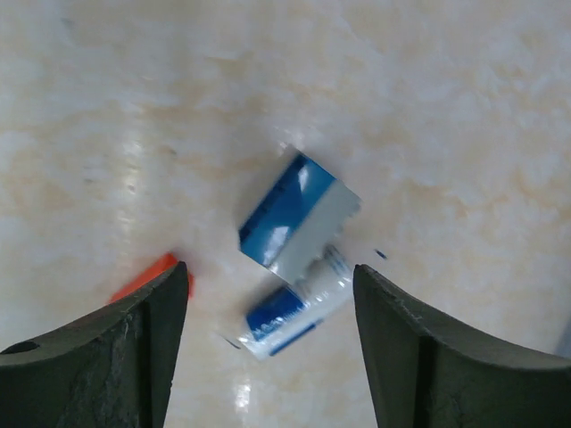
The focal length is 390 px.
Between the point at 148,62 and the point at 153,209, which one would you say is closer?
the point at 148,62

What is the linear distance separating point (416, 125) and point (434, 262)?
9.7 cm

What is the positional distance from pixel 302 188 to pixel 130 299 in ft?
0.404

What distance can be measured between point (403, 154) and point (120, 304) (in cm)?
19.7

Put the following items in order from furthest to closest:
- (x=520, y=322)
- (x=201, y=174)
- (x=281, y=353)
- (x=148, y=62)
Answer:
(x=520, y=322) > (x=281, y=353) > (x=201, y=174) > (x=148, y=62)

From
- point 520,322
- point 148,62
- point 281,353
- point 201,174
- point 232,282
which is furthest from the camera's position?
point 520,322

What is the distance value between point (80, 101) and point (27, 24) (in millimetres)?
43

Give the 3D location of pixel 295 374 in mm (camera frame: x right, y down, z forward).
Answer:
(7, 117, 281)

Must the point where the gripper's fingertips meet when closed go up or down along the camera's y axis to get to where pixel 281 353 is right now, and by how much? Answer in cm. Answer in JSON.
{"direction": "down", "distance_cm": 7.8}

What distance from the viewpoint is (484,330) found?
11.64 inches

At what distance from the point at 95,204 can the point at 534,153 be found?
0.284 meters

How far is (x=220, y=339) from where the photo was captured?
0.264m

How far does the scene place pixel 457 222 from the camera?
0.869 ft

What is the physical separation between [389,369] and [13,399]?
0.082 m

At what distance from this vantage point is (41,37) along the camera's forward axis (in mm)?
197

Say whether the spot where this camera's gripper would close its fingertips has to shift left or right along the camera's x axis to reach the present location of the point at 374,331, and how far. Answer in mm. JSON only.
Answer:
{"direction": "right", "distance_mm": 33}

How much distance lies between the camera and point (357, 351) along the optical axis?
0.931 feet

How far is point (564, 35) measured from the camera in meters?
0.238

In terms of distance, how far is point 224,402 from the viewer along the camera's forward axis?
0.279 meters

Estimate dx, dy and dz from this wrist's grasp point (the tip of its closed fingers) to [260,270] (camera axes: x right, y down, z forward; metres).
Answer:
(-0.011, 0.016, 0.105)

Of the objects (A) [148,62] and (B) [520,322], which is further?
(B) [520,322]

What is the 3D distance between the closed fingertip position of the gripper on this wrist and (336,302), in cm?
10.1

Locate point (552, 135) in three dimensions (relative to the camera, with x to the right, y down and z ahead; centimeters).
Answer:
(17.8, -5.2, 25.7)

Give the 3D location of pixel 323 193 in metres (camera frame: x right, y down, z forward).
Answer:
(0.021, -0.011, 0.211)

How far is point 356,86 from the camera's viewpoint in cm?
22.9

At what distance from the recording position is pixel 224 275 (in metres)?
0.251

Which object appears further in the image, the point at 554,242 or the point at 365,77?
the point at 554,242
